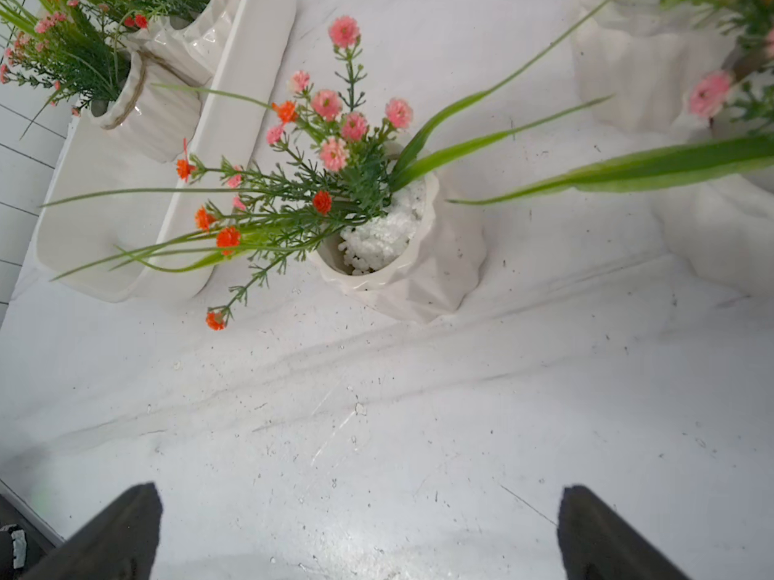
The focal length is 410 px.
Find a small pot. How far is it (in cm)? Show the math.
Location: (150, 116)
Opposite edges: (121, 145), (177, 76)
Size in the image = √((177 − 121)² + (145 − 76)²) = 89 px
Real size ≈ 9.1 cm
Distance from the camera = focal length × real size ÷ size in the image = 410 × 9.1 ÷ 89 = 41.9 cm
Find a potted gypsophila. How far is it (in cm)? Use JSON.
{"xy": [351, 209], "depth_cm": 19.2}
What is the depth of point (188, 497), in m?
0.339
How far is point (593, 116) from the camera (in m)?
0.248
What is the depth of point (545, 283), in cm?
23.8
